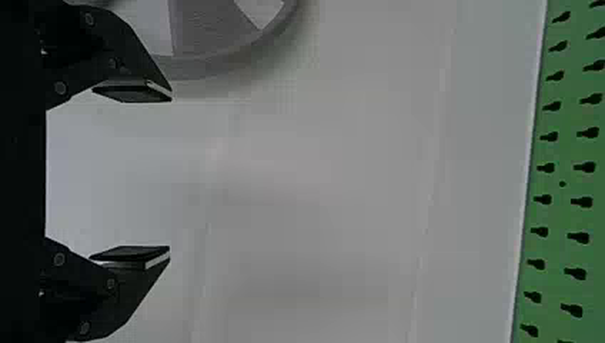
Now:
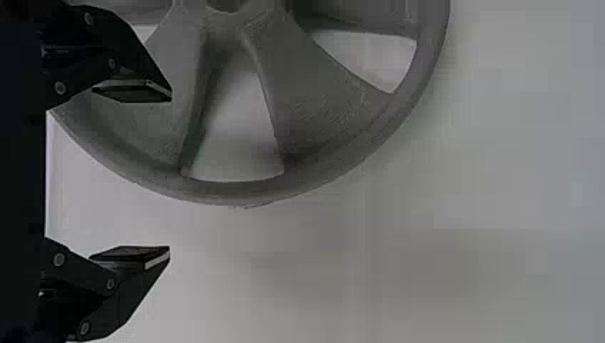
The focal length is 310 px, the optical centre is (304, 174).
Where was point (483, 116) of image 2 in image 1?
[321, 69]
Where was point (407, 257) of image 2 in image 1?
[256, 151]
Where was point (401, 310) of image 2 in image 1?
[246, 188]
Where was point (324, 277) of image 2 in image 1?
[192, 155]
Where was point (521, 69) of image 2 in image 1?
[349, 47]
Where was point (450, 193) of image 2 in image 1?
[292, 114]
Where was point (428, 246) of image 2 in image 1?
[272, 146]
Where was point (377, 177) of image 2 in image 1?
[244, 91]
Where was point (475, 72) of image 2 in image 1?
[322, 39]
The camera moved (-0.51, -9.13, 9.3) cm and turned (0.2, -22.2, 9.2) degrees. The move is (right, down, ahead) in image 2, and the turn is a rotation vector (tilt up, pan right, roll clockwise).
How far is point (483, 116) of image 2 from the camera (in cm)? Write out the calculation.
In image 1: (321, 69)
Lens distortion: small
With the camera's turn undone = (321, 69) rotated by (-0.2, 22.2, -9.2) degrees = (430, 49)
Shift in y = 49 - 116 = -67 px
Pixels from centre = 49 - 174 = -125 px
Depth = (focal length * move down - pixels from centre * move ahead) / shift = (310 * (-9.13) - (-125) * 9.3) / (-67) = (-2830.3 - (-1162.5)) / (-67) = -1667.8 / (-67) = 24.9 cm
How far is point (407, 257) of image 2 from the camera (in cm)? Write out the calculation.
In image 1: (256, 151)
Lens distortion: small
With the camera's turn undone = (256, 151) rotated by (-0.2, 22.2, -9.2) degrees = (374, 150)
Shift in y = 150 - 257 = -107 px
Pixels from centre = 150 - 174 = -24 px
Depth = (focal length * move down - pixels from centre * move ahead) / shift = (310 * (-9.13) - (-24) * 9.3) / (-107) = (-2830.3 - (-223.2)) / (-107) = -2607.1 / (-107) = 24.4 cm
